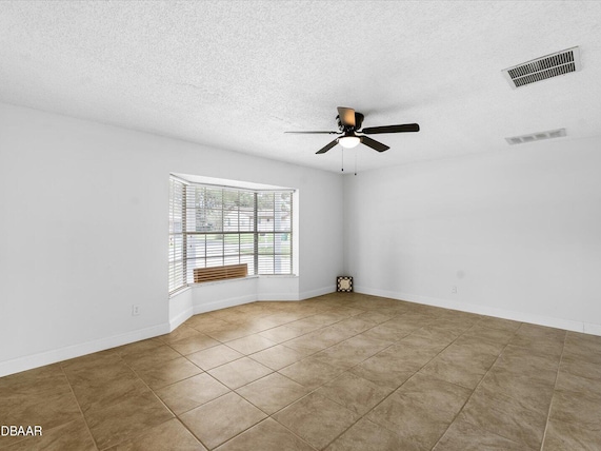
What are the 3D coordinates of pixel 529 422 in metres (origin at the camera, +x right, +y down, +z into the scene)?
(1.71, 1.46, 2.30)

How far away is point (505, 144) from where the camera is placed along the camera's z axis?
4.63 meters

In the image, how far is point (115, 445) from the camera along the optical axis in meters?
1.99

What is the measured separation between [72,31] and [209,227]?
3650 millimetres

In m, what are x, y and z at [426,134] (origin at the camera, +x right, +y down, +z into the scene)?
(1.69, -1.22, 4.11)

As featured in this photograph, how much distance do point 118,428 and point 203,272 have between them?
317 centimetres

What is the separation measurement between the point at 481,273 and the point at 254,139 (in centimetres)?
427

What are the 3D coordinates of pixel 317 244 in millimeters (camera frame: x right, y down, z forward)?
(349, 410, 6413)

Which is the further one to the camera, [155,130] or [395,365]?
[155,130]

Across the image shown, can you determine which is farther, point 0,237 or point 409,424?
point 0,237

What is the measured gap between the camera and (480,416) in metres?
2.35

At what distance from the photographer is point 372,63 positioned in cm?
235

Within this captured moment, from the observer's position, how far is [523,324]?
15.1 feet

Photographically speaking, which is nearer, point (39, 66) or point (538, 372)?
point (39, 66)

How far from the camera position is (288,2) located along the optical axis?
1.72m

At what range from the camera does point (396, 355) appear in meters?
3.45

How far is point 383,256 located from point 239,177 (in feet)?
11.1

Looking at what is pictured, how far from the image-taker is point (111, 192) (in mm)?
3663

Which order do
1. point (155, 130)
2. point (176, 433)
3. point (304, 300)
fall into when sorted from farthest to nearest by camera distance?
point (304, 300), point (155, 130), point (176, 433)

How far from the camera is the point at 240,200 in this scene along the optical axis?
583 cm

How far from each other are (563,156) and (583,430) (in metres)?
3.71

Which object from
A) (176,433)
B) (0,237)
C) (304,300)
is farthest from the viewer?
(304,300)

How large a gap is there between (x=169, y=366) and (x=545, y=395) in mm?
3515
